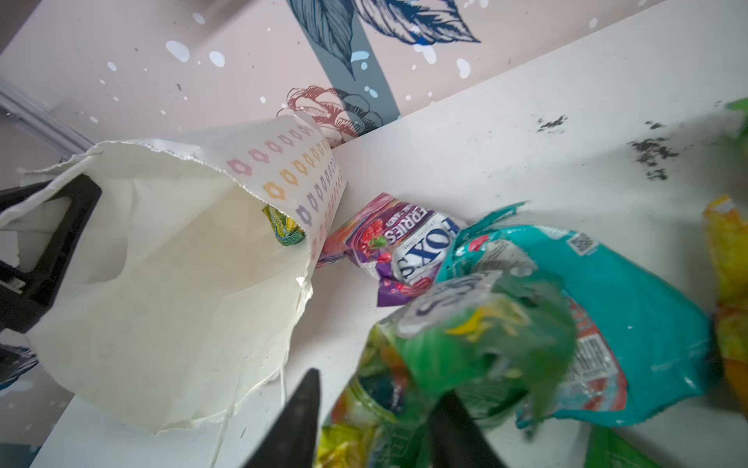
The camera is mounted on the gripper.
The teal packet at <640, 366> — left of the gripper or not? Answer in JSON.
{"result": false}
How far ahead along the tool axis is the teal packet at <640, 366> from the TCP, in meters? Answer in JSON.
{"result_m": 0.027}
